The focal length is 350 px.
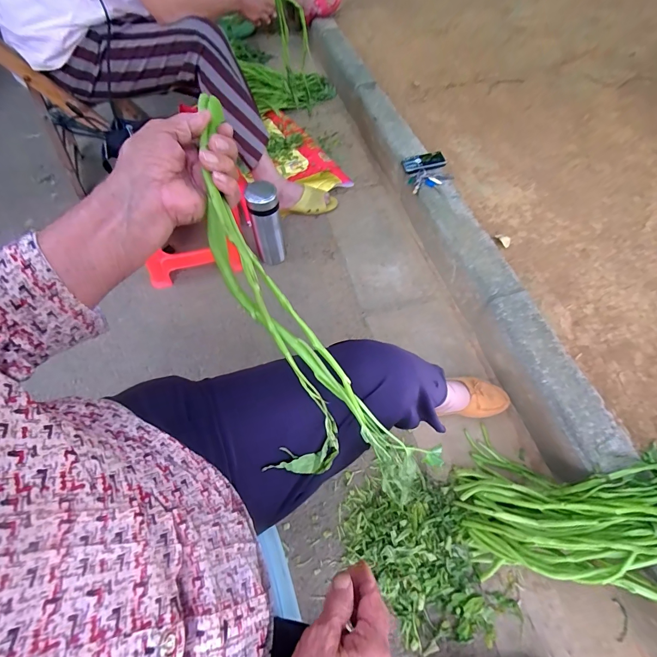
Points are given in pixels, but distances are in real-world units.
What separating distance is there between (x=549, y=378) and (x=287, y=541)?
60.5cm

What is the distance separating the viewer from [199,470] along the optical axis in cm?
33.5

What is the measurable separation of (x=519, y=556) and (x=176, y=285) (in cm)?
100.6

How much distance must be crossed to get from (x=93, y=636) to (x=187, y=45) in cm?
106.7

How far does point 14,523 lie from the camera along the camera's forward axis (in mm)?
177

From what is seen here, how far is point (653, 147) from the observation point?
1.136m

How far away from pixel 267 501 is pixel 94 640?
0.717 ft

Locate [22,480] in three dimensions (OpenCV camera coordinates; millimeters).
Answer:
(-167, 83, 192)

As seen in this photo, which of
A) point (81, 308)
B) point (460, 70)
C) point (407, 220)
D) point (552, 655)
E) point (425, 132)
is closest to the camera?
point (81, 308)

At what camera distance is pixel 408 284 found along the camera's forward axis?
1.001 metres

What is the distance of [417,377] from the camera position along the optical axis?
473 mm

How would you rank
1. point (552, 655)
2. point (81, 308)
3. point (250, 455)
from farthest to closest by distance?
point (552, 655) > point (250, 455) > point (81, 308)

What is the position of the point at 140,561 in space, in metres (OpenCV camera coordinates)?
(-0.115, 0.143, 0.216)

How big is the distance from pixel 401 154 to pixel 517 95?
0.598 metres

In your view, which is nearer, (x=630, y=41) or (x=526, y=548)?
(x=526, y=548)

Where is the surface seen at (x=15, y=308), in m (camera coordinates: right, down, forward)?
(-0.249, -0.016, 0.281)

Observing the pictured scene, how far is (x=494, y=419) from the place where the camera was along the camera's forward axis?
0.827 meters

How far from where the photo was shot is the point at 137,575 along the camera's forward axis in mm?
212

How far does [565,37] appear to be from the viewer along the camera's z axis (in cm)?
145.1

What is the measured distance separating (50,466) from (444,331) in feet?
2.773

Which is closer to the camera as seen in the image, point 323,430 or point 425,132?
point 323,430

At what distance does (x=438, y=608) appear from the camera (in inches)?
24.53

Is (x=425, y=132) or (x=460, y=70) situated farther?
(x=460, y=70)
